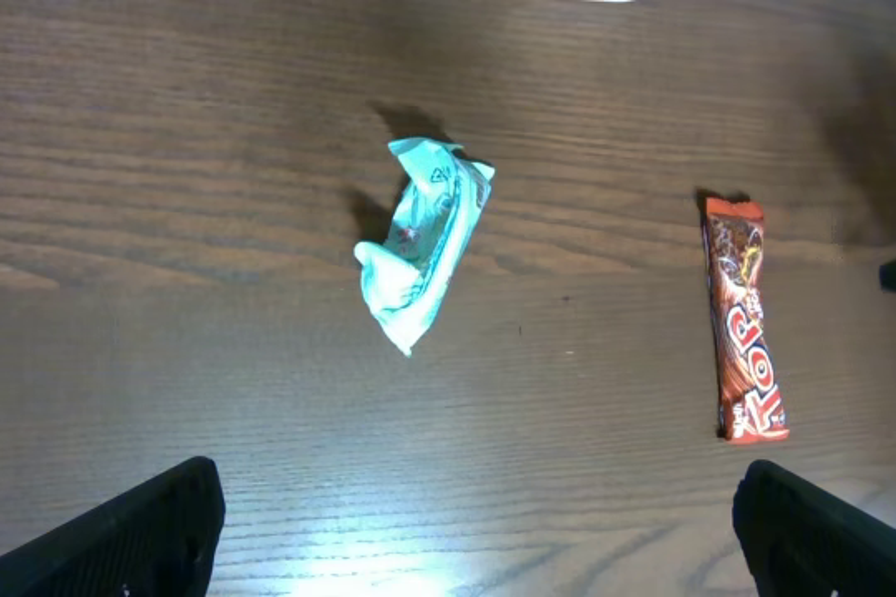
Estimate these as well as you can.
* **the teal packet L-R distance from jaws (cm; count right as positive):** -3.5
* **jaw tips to the teal packet forward along the approach axis (cm):** 19.1
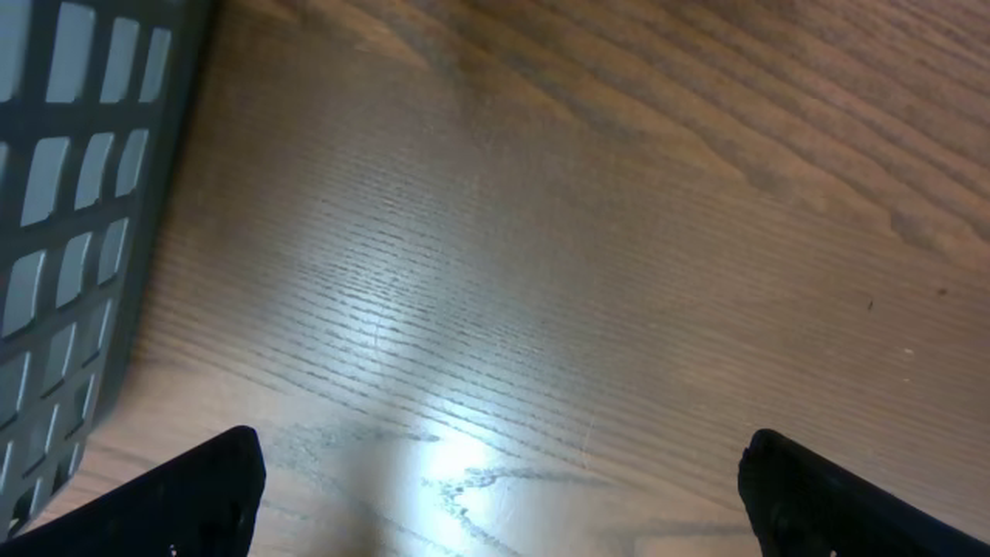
* **the grey slatted basket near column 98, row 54 L-R distance from jaws (cm; positive means right):** -11.4
* **jaw tips to the grey slatted basket forward along the approach axis (cm):** 8.5
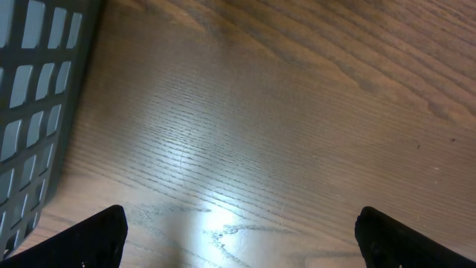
* **the grey slatted basket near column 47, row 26 L-R distance from jaws (cm; positive means right):** -11.5
* **jaw tips to the grey slatted basket forward along the approach axis (cm):** 8.6
